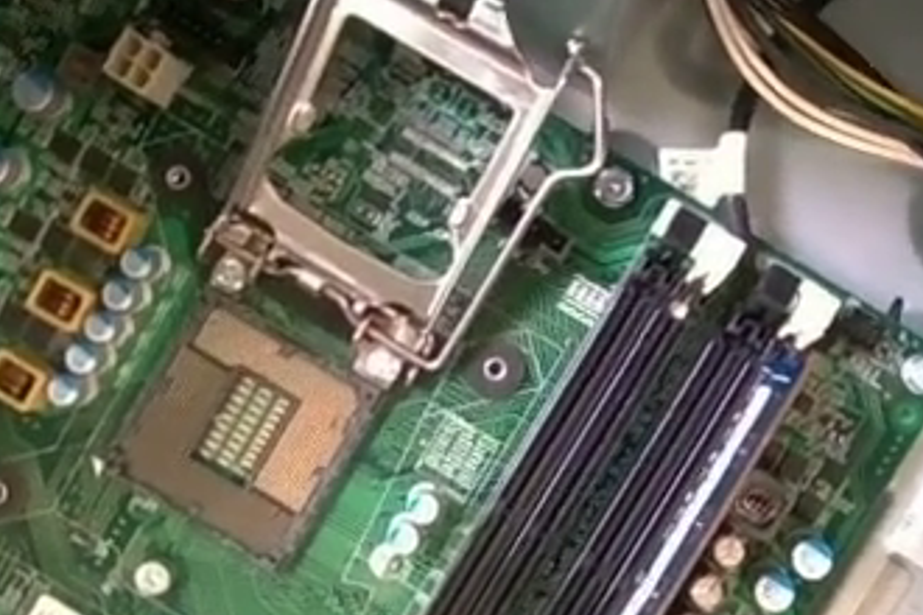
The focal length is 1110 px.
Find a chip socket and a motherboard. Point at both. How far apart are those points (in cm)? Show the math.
Chip socket: pixel (247, 426), depth ≈ 22.5 cm
Motherboard: pixel (68, 543), depth ≈ 22.7 cm
Gap in the image plane ≈ 4.5 cm
Depth gap = 22.7 - 22.5 = 0.2 cm
Straight-line distance = √(gap in the image plane² + depth gap²) = √(4.5² + 0.2²) = 4.5 cm
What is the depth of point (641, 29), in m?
0.231
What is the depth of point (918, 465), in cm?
23.2
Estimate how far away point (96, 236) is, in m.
0.216
